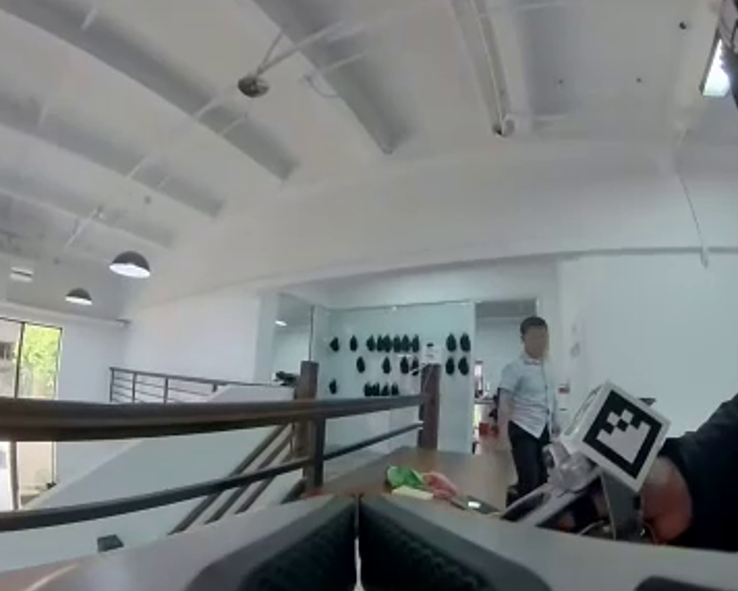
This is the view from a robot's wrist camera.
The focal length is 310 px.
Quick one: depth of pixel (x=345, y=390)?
Its depth is about 5.11 m.
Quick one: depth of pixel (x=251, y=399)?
Its depth is about 2.67 m.
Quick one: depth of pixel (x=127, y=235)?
Its depth is about 4.69 m.
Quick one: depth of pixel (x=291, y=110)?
Its depth is about 3.03 m.
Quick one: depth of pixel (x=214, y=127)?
Its depth is about 2.99 m.
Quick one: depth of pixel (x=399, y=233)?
Its depth is about 3.16 m.
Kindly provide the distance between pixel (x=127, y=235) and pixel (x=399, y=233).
The distance is about 4.78 m.
